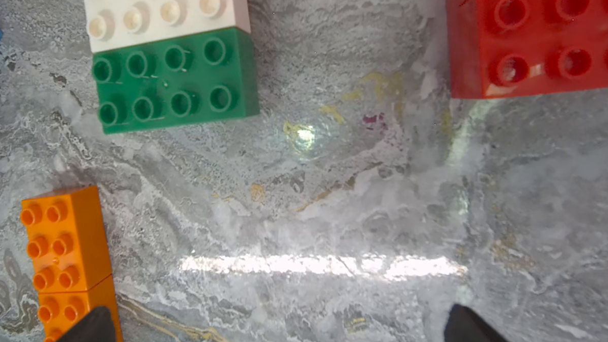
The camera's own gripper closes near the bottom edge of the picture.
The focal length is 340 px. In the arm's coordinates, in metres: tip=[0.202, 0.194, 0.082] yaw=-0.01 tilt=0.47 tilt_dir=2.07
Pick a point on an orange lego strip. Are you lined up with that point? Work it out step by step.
Orange lego strip: pixel (63, 219)
Going straight down, the gripper lands at: (314, 235)
Gap right in the picture ≈ -0.126 m
Gap up in the picture ≈ 0.004 m
Picture right, in the arm's axes = (cos(yaw), sin(yaw)) = (cos(-0.01), sin(-0.01)) = (1.000, -0.010)
Picture up, in the arm's axes = (-sin(yaw), cos(yaw)) = (0.010, 1.000)
Move = gap right · picture right + gap up · picture up = -0.126 · (1.000, -0.010) + 0.004 · (0.010, 1.000) = (-0.126, 0.005) m
New position = tip + move = (0.202, 0.194) + (-0.126, 0.005) = (0.076, 0.199) m
Length of the move = √((-0.126)² + 0.005²) = 0.126 m
Lined up (within 0.02 m)? 0.126 ≥ 0.02, so no
